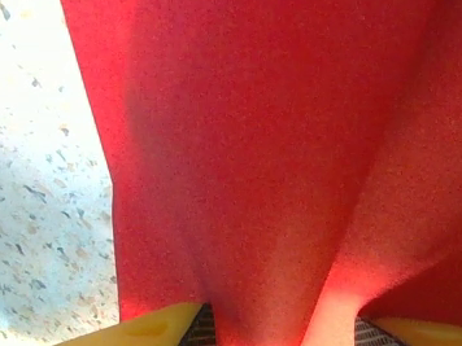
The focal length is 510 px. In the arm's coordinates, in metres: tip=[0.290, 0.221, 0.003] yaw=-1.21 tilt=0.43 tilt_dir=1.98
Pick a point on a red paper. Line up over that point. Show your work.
Red paper: at (301, 56)
Where the gripper would land: (302, 318)
Offset right in the image ≈ -0.001 m
Offset up in the image ≈ 0.051 m
Image right, in the arm's axes = (cos(yaw), sin(yaw)) = (cos(-1.21), sin(-1.21)) = (0.353, -0.936)
Image up, in the arm's axes = (-sin(yaw), cos(yaw)) = (0.936, 0.353)
Move = offset right × image right + offset up × image up = -0.001 × (0.353, -0.936) + 0.051 × (0.936, 0.353) = (0.047, 0.019) m
Target = tip + move = (0.290, 0.221) + (0.047, 0.019) = (0.337, 0.240) m
Length of the move = √(0.047² + 0.019²) = 0.051 m
Lined up before moving (within 0.02 m)? 0.051 ≥ 0.02, so no
